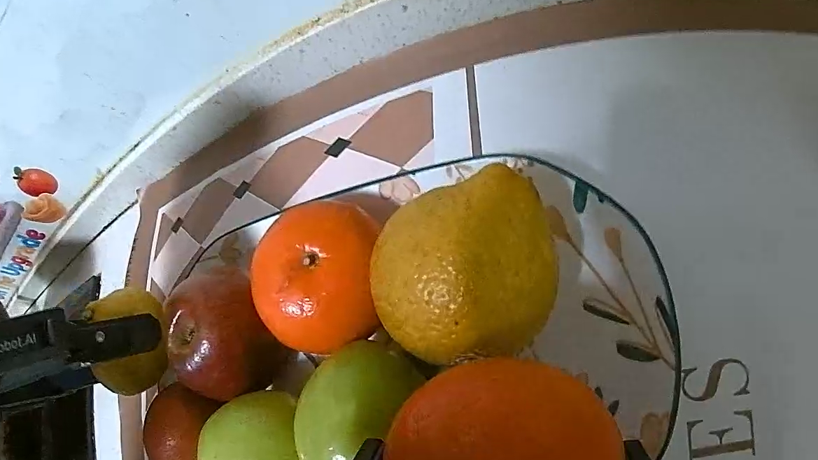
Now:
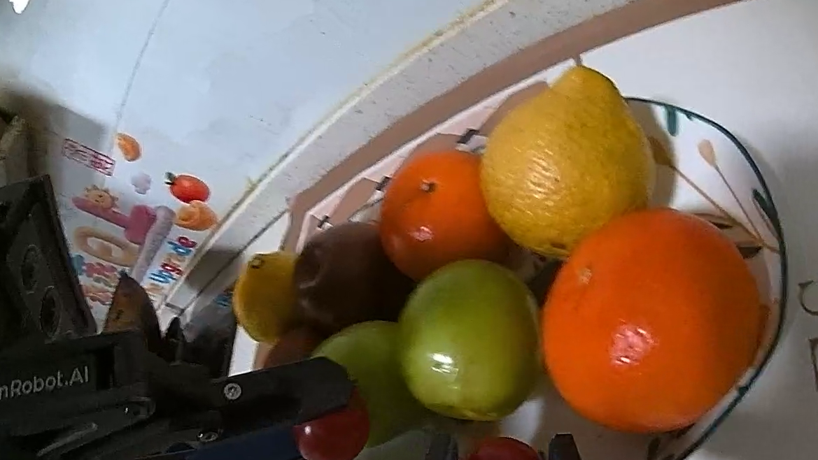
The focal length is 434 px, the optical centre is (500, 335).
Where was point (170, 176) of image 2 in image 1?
[18, 171]
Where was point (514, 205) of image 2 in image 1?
[408, 317]
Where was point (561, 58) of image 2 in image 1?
[452, 66]
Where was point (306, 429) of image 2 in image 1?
moved
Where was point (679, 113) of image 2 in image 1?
[590, 191]
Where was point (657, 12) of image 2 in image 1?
[568, 28]
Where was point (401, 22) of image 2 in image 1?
[276, 5]
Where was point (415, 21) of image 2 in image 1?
[292, 5]
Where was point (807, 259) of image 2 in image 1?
[692, 346]
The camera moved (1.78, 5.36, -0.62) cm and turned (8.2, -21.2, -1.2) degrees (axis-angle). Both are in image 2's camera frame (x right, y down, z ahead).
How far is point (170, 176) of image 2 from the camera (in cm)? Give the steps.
Match in image 1: (18, 171)
Lens distortion: too large to triangulate
Estimated depth ~ 36.4 cm
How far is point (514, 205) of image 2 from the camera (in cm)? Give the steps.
Match in image 1: (408, 317)
Lens distortion: small
With the camera's turn undone = (408, 317) rotated by (-8.2, 21.2, 1.2) degrees = (570, 380)
Parallax in y = 380 - 205 = 175 px
Pixels from centre = 380 - 335 = 45 px
Depth = (focal length * move down - pixels from centre * move ahead) / parallax = (434 * 5.36 - 45 * (-0.62)) / 175 = (2326.24 - (-27.9)) / 175 = 2354.14 / 175 = 13.5 cm
